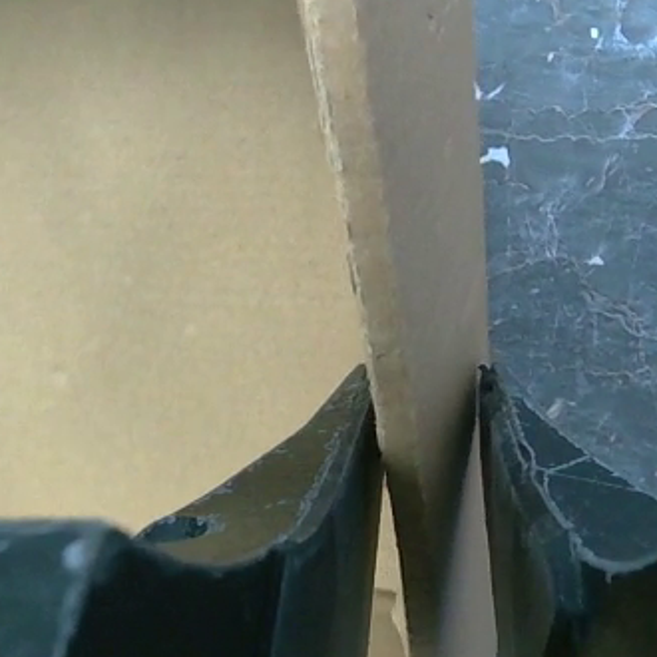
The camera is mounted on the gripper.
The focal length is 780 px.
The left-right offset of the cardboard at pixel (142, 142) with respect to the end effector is 6 centimetres to the left.
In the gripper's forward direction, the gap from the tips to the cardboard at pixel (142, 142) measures 4 centimetres.
